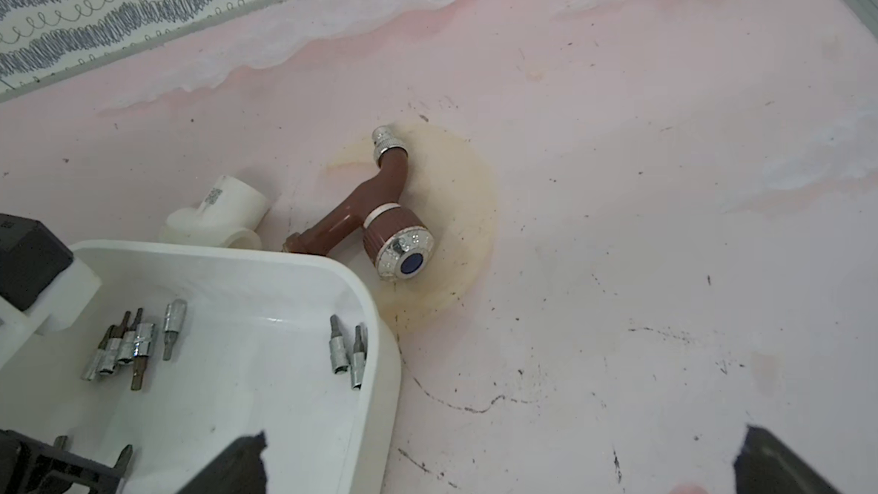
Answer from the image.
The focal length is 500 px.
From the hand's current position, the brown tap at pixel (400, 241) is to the left.
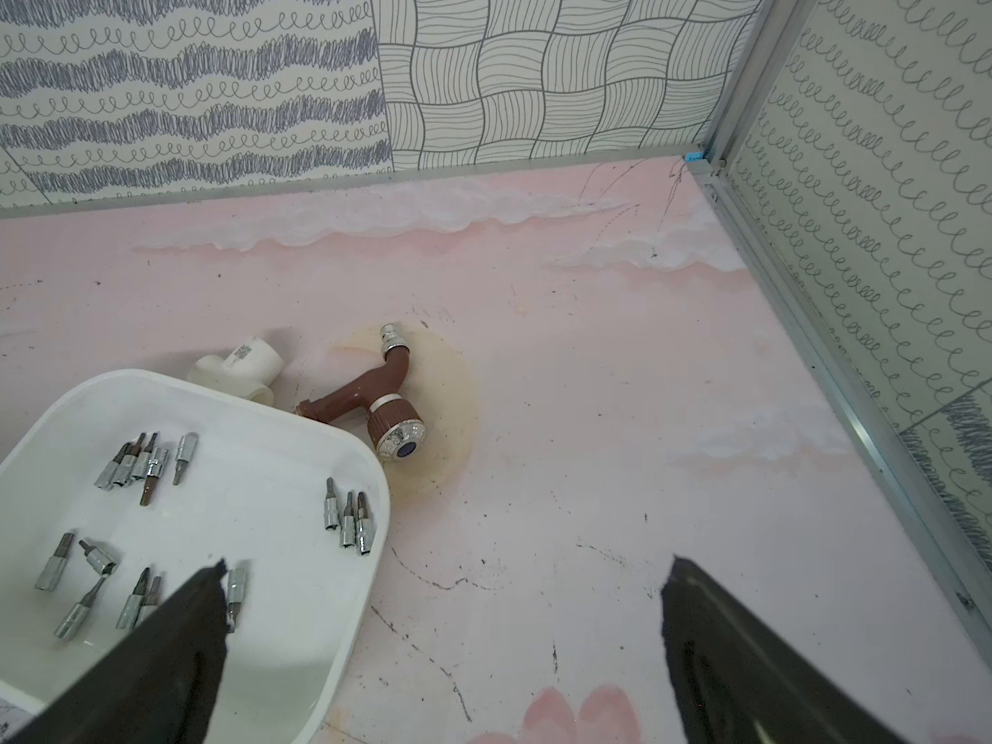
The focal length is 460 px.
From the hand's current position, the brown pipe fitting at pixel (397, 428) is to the left.
